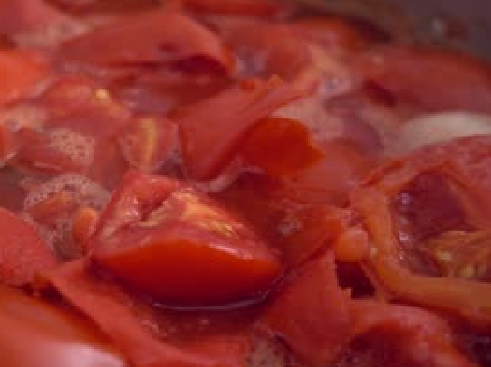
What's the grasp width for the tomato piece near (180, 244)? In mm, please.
Roughly 29 mm
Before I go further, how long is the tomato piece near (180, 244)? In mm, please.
Roughly 46 mm
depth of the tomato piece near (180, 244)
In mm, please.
Roughly 343 mm
